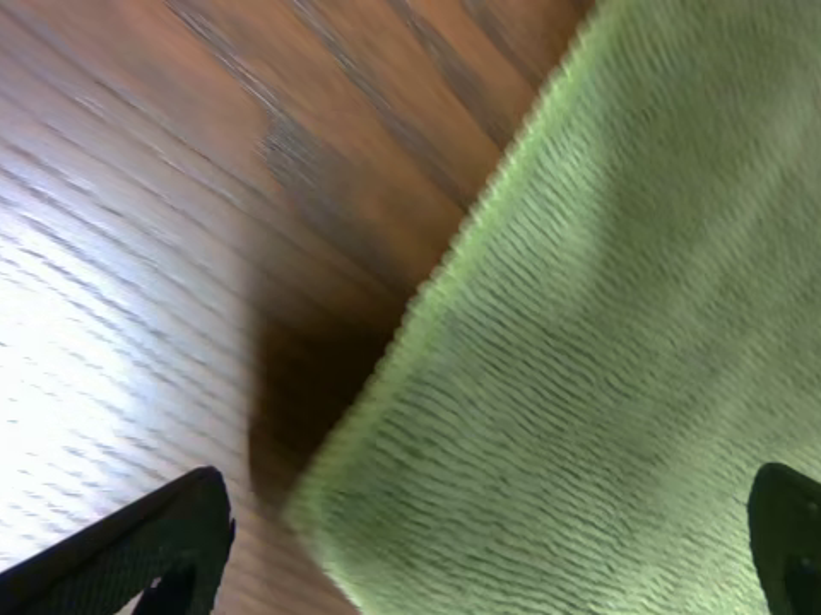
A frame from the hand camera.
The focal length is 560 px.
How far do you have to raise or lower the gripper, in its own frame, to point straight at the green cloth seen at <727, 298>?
22 millimetres up.

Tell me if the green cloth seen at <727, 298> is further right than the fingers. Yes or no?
Yes.

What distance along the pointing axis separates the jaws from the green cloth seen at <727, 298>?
About 41 millimetres.

